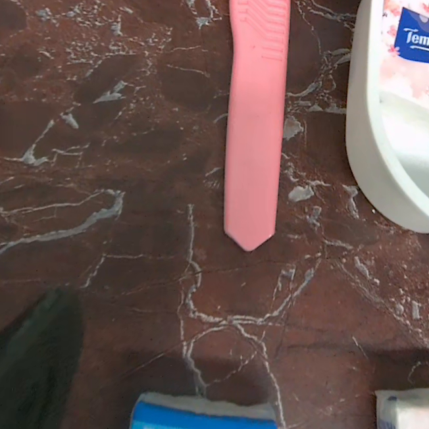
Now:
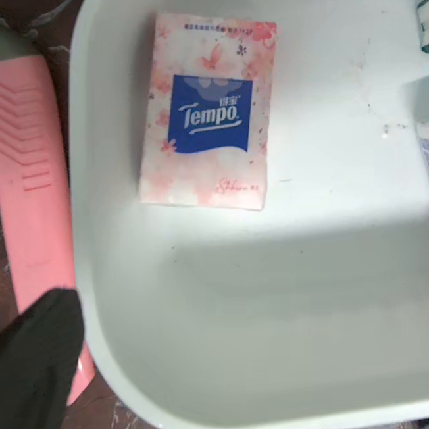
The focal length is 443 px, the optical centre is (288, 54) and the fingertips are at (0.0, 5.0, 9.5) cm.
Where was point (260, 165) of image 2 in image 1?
out of view
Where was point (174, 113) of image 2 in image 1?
[400, 30]
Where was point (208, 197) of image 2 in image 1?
[419, 94]
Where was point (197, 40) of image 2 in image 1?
out of view
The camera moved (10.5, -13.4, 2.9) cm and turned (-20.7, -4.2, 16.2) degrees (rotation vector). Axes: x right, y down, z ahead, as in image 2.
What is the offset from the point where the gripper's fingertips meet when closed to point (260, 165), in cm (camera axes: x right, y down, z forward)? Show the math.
In image 1: out of view, so can't triangulate
Estimated depth ≈ 18.3 cm
Right of the camera ≈ -1.1 cm
Down from the camera ≈ 4.3 cm
Offset = (right, down, depth) - fingertips = (-1.1, 4.3, 18.3) - (0.0, 5.0, 9.5) = (-1.1, -0.7, 8.8) cm
Between the fingers? no
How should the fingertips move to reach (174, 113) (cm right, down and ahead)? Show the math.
In image 1: (400, 30)
Lens distortion: small
With the camera's turn undone = (400, 30) rotated by (20.7, 4.2, -16.2) degrees = (412, -183)
Shift in y = -183 - 113 = -296 px
Pixels from centre = -183 - 54 = -237 px
Depth = (focal length · move down - pixels from centre · move ahead) / shift = (443 · (-13.4) - (-237) · 2.9) / (-296) = (-5936.2 - (-687.3)) / (-296) = -5248.9 / (-296) = 17.7 cm
Right of the camera ≈ -4.5 cm
Down from the camera ≈ 2.2 cm
Offset = (right, down, depth) - fingertips = (-4.5, 2.2, 17.7) - (0.0, 5.0, 9.5) = (-4.5, -2.8, 8.2) cm
Between the fingers? no
